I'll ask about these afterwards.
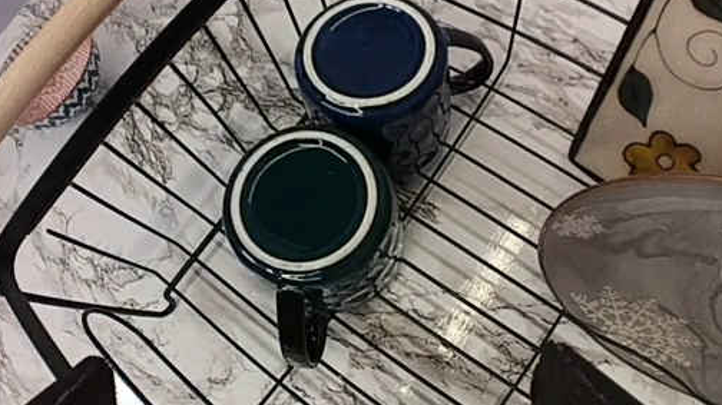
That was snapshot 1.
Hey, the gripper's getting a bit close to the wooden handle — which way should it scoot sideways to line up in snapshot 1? left
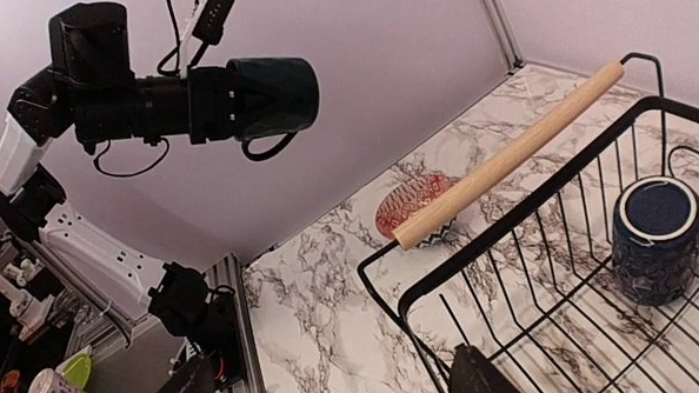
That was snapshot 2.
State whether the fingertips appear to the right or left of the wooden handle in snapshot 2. left
